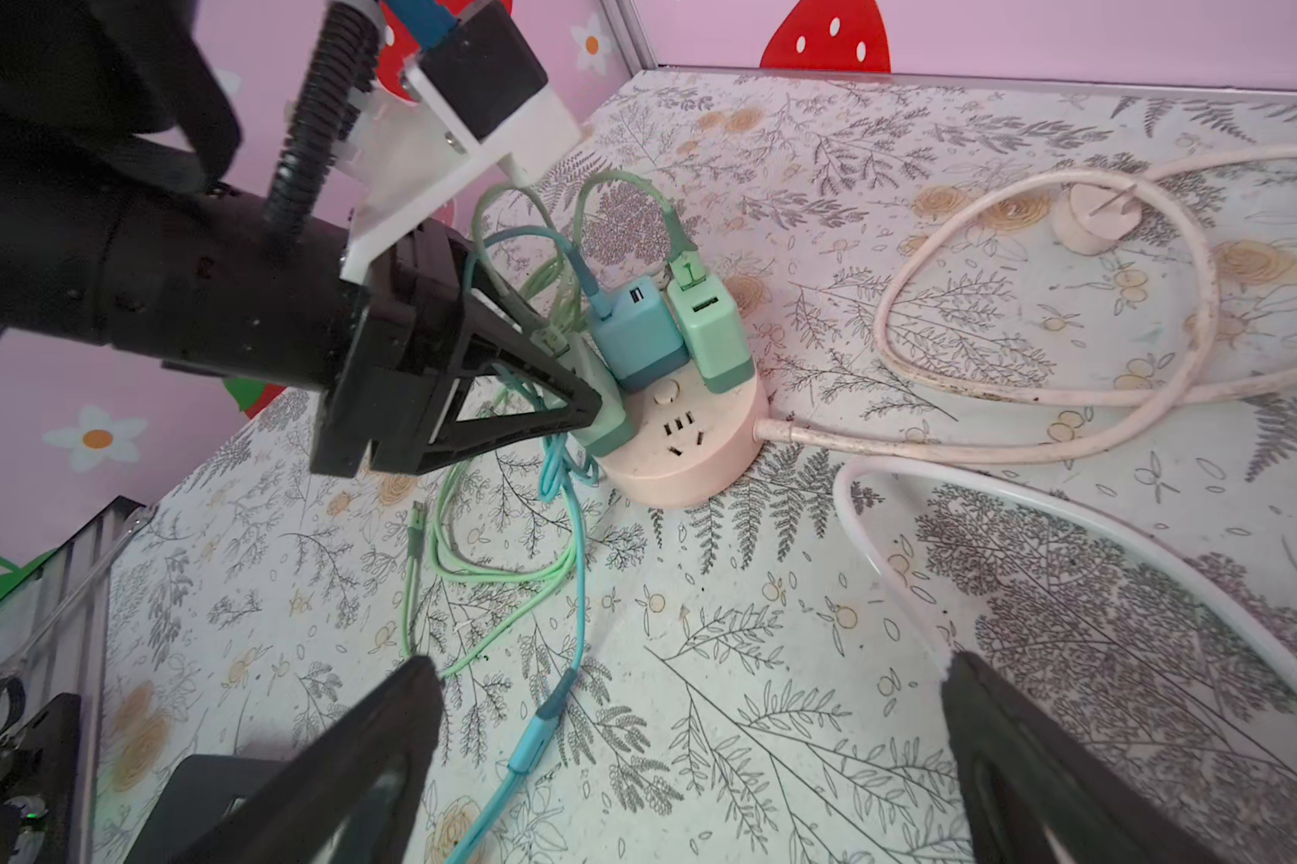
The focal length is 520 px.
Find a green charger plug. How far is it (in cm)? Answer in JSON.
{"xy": [704, 306], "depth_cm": 24.0}
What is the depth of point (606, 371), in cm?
25.4
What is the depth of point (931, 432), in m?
0.25
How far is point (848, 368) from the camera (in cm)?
28.5
